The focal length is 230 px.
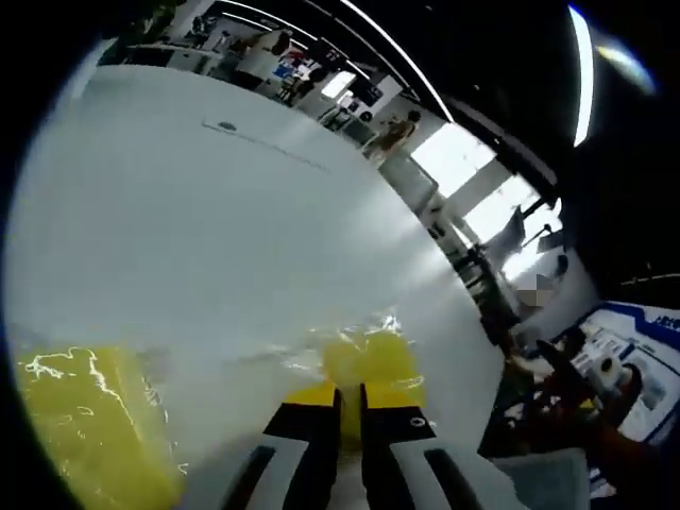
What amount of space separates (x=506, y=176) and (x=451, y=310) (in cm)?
455.0

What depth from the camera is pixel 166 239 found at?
0.394ft

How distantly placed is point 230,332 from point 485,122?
465.0 cm

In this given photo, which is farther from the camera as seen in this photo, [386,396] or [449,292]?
[449,292]

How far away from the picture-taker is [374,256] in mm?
325

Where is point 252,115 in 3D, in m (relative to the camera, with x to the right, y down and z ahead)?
(-0.231, -0.373, 0.390)

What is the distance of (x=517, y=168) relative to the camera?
10.167ft

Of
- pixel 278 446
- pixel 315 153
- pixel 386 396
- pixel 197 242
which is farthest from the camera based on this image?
pixel 315 153

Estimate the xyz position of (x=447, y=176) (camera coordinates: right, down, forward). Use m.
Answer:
(2.083, -2.104, 4.195)

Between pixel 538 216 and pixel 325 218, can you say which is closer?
pixel 325 218

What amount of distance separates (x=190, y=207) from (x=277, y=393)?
163 mm

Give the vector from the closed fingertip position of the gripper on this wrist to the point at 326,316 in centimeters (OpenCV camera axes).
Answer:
(-1.8, -1.5, 6.6)

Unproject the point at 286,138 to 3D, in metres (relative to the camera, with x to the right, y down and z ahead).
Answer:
(-0.143, -0.300, 0.416)

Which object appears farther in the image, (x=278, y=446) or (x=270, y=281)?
(x=270, y=281)

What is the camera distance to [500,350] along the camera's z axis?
0.56m

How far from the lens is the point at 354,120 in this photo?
2.30 m

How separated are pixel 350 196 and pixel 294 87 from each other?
98.29 inches

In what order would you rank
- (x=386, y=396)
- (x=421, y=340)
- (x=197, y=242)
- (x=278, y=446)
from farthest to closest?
(x=421, y=340) → (x=197, y=242) → (x=386, y=396) → (x=278, y=446)

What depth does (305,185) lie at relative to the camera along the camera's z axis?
323 mm

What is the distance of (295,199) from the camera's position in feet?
0.91

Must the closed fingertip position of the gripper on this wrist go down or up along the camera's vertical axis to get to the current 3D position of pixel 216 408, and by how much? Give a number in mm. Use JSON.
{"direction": "down", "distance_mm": 20}

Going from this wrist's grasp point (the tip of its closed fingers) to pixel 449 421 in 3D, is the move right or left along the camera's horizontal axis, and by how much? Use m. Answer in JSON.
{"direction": "right", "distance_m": 0.118}

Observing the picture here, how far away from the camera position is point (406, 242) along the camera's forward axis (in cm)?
48.5

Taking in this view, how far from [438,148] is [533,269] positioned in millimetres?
3340

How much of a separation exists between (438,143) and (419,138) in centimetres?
55.1

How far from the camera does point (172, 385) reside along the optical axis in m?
0.08

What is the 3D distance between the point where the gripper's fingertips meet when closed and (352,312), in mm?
92
